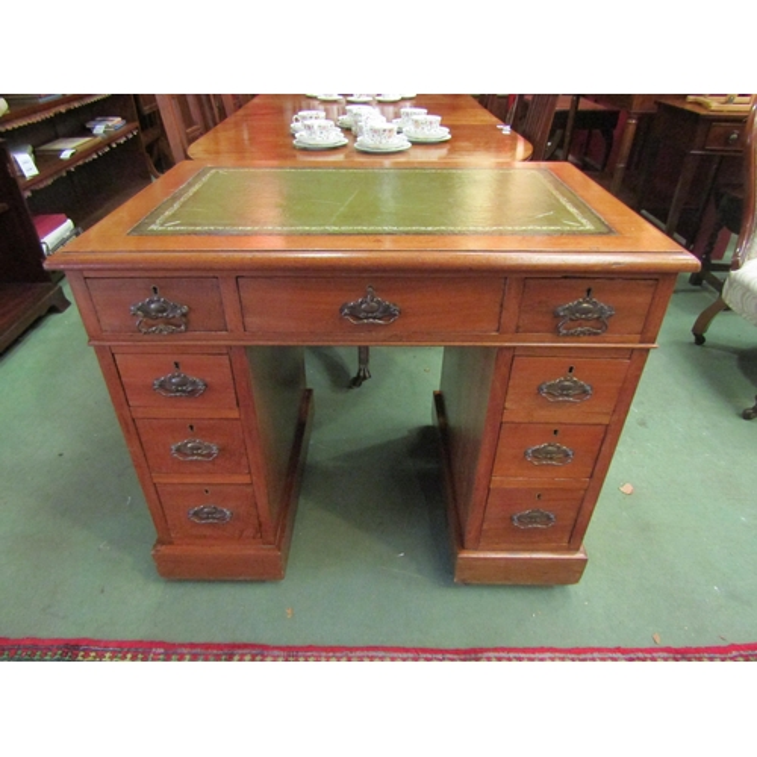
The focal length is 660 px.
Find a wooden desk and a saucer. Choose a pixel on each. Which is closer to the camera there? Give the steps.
Wooden desk: pixel (388, 285), depth ≈ 110.2 cm
Saucer: pixel (318, 144), depth ≈ 168.2 cm
Comparison: 110.2 < 168.2
Closer to the camera: wooden desk
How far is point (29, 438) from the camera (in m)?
1.806
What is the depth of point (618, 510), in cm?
161.8
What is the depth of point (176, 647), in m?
1.328
